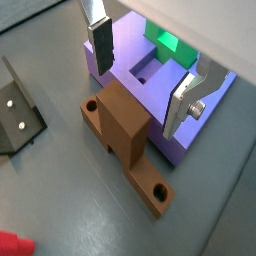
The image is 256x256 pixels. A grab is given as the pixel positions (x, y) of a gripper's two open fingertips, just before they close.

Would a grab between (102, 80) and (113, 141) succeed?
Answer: No

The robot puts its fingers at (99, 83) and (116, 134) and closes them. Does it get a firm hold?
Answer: No

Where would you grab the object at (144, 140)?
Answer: [[109, 164], [147, 108]]

